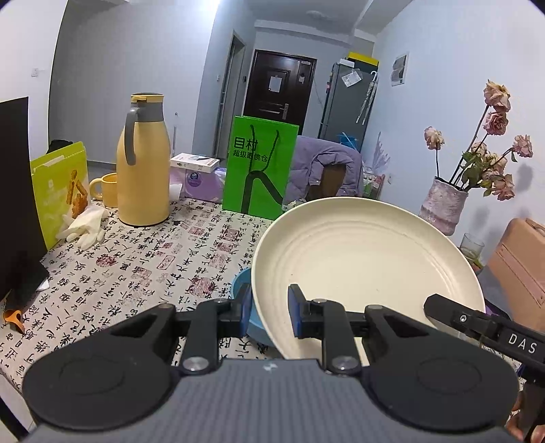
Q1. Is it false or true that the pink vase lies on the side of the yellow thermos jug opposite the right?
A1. false

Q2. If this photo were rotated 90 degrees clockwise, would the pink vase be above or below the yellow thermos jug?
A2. below

